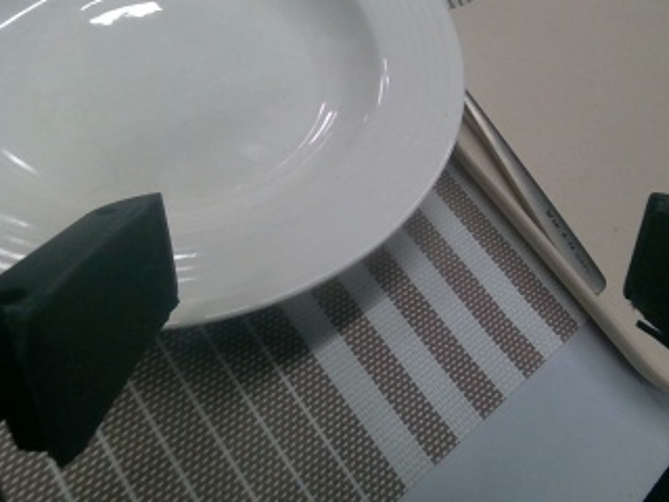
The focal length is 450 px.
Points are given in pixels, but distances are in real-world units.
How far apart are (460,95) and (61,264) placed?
14.0 cm

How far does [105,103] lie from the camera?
17.1cm

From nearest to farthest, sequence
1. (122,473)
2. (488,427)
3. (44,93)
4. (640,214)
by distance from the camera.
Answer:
(122,473) < (488,427) < (44,93) < (640,214)

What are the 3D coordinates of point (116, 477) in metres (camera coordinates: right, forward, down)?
(-0.059, 0.128, 0.062)

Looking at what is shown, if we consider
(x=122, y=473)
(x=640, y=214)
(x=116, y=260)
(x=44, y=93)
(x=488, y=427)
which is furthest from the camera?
(x=640, y=214)

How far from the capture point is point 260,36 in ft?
0.638

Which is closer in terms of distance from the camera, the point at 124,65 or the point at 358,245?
the point at 358,245

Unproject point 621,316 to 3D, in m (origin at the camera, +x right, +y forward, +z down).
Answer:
(0.112, 0.168, 0.026)

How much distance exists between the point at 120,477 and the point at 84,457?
0.038 ft

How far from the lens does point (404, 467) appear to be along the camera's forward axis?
139 mm

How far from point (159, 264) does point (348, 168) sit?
84 mm

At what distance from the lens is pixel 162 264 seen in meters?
0.084

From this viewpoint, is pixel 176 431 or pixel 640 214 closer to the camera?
pixel 176 431

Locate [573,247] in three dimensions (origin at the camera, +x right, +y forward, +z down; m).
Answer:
(0.099, 0.180, -0.001)

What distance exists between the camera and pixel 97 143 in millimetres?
164

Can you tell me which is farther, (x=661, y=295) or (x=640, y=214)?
(x=640, y=214)

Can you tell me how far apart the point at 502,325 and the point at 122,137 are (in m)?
0.154

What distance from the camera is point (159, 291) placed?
3.30 inches

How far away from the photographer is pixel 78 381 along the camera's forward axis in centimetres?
6.5

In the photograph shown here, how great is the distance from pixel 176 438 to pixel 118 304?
7.7 cm

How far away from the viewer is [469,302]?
0.545ft

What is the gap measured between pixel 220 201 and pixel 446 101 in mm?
88

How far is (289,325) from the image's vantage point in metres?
0.152
